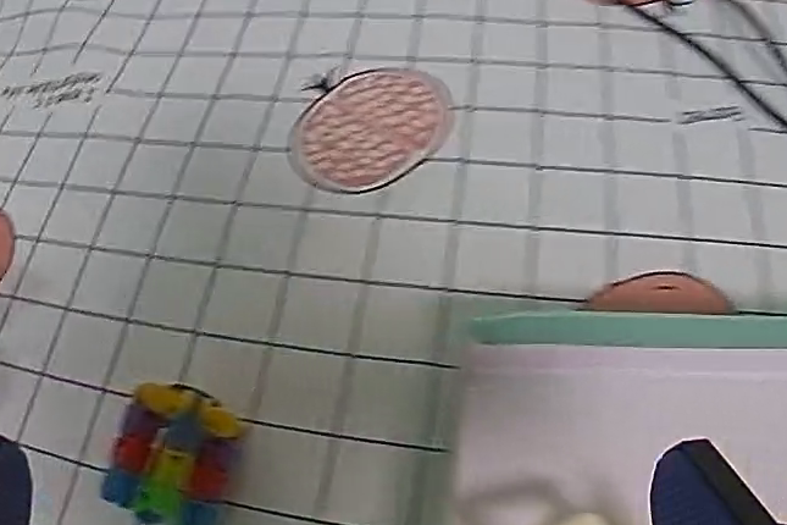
> left or right: which way should the multicoloured block toy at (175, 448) move to be centred horizontally in the shot?
Right
> Quick check: is the multicoloured block toy narrow enough for fingers that open to 7.5 centimeters?
Yes
